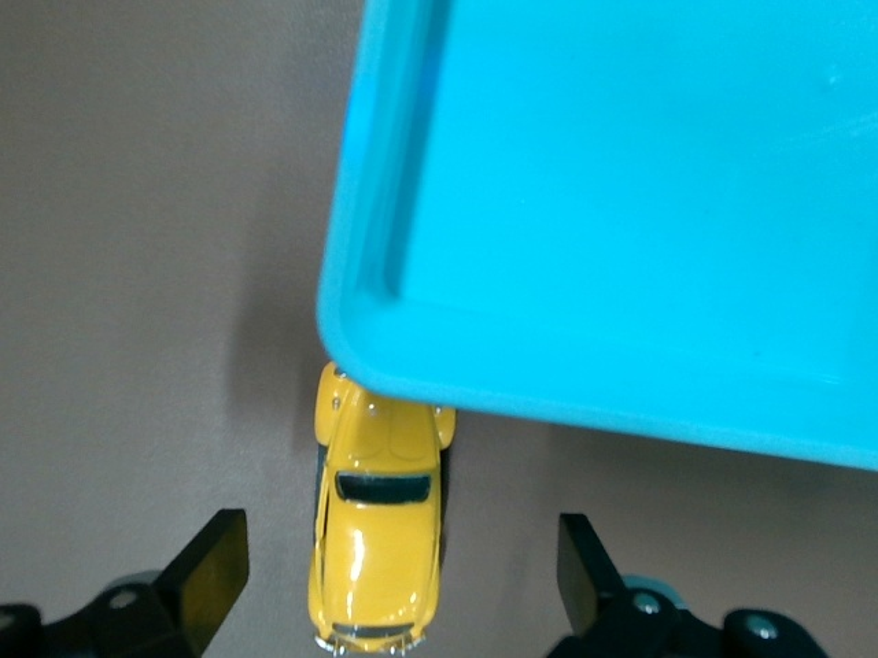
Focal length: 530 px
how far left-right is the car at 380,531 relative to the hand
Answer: left 0.9 cm
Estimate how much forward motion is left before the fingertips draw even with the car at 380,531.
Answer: 0.8 cm
